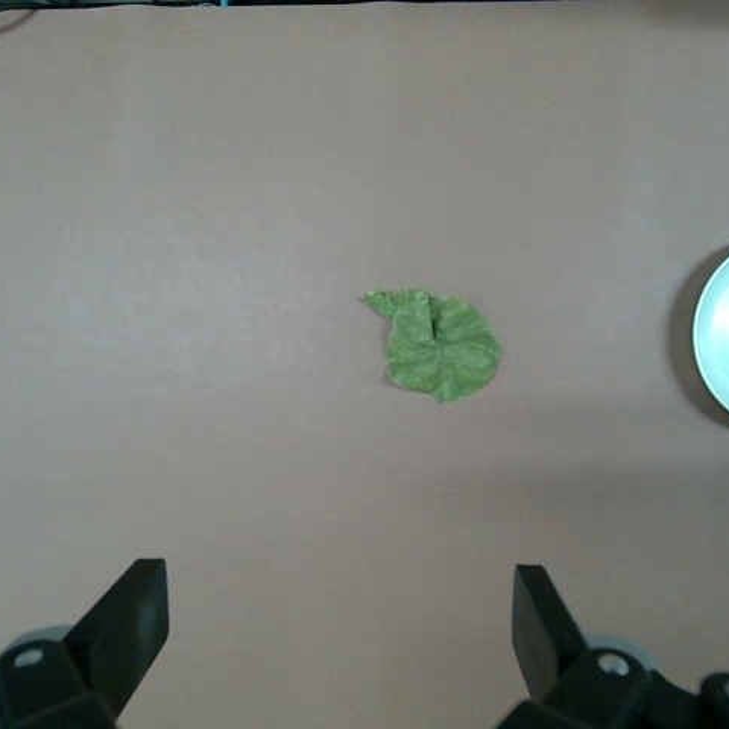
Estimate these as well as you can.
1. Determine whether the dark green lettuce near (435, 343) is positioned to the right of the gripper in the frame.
Yes.
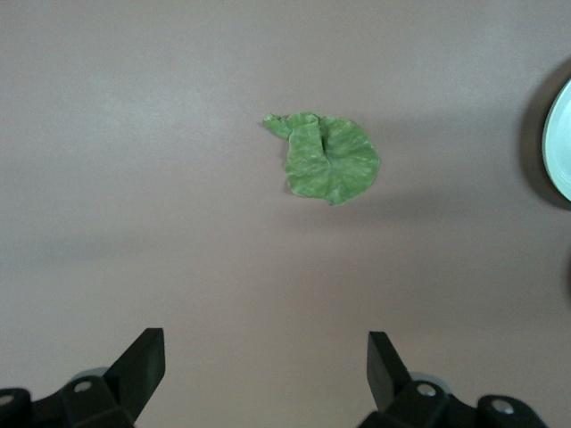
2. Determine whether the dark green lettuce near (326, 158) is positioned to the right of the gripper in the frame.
Yes.
